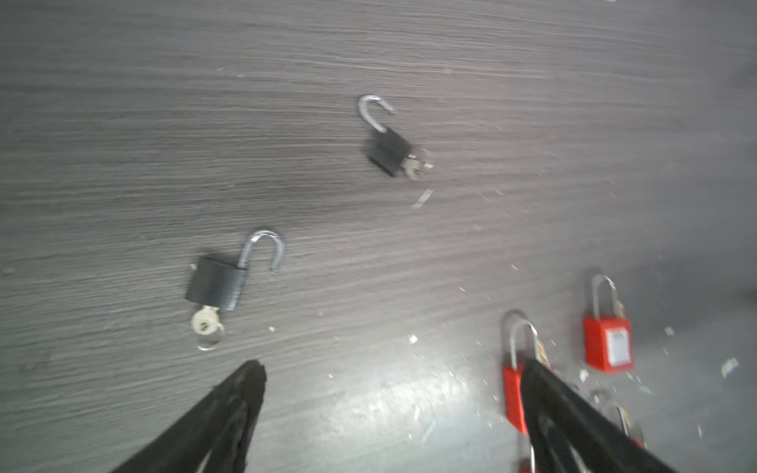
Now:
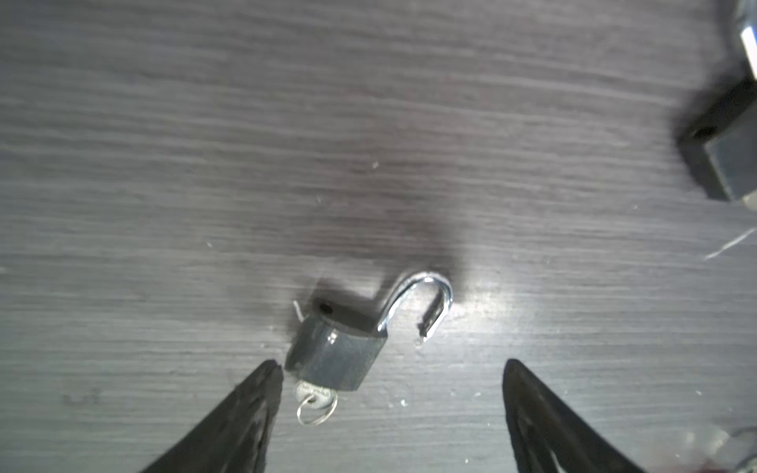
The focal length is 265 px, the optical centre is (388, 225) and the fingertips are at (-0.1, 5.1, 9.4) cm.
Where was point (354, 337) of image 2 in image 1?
[225, 269]
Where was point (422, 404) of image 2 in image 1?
[284, 328]
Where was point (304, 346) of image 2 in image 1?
[196, 279]
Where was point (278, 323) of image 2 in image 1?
[182, 280]
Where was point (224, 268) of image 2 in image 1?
[150, 249]
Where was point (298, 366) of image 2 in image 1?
[193, 292]
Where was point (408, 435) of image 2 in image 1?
[281, 358]
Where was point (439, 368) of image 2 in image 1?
[290, 297]
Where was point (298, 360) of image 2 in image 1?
[193, 290]
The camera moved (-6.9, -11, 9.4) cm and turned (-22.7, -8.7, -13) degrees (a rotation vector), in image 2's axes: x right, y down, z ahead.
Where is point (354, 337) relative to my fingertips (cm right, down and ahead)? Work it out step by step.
Same point in image 1: (225, 269)
Lens distortion: small
Without the rotation = (225, 269) rotated by (22.7, 8.7, 13) degrees = (278, 131)
Parallax in y = 131 - 337 = -206 px
Pixels from centre = 131 - 225 = -94 px
Depth = (focal length · move down - pixels from centre · move ahead) / parallax = (265 · (-11) - (-94) · 9.4) / (-206) = (-2915 - (-883.6)) / (-206) = -2031.4 / (-206) = 9.9 cm
Right of the camera ≈ -1.3 cm
Down from the camera ≈ 3.9 cm
Offset = (right, down, depth) - fingertips = (-1.3, 3.9, 9.9) - (-0.1, 5.1, 9.4) = (-1.2, -1.2, 0.5) cm
Between the fingers? maybe
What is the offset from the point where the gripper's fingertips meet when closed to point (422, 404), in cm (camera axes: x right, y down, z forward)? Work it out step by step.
Same point in image 1: (284, 328)
Lens distortion: small
Without the rotation = (284, 328) rotated by (22.7, 8.7, 13) degrees = (325, 198)
Parallax in y = 198 - 404 = -206 px
Pixels from centre = 198 - 225 = -27 px
Depth = (focal length · move down - pixels from centre · move ahead) / parallax = (265 · (-11) - (-27) · 9.4) / (-206) = (-2915 - (-253.8)) / (-206) = -2661.2 / (-206) = 12.9 cm
Right of the camera ≈ 1.7 cm
Down from the camera ≈ 8.1 cm
Offset = (right, down, depth) - fingertips = (1.7, 8.1, 12.9) - (-0.1, 5.1, 9.4) = (1.8, 3.0, 3.5) cm
Between the fingers? no
